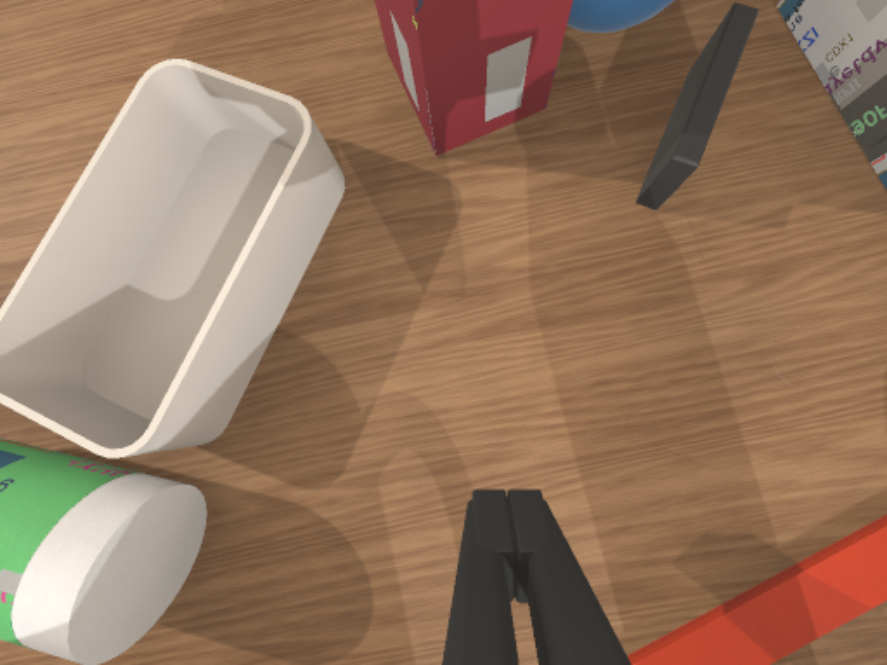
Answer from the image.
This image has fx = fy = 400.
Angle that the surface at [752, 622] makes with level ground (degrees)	0°
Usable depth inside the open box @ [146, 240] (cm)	3.1 cm
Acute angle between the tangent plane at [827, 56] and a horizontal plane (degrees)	90°
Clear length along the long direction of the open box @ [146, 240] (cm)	11.4 cm
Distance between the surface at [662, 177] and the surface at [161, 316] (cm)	18.1 cm
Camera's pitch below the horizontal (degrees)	79°
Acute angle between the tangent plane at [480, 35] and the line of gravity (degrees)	0°
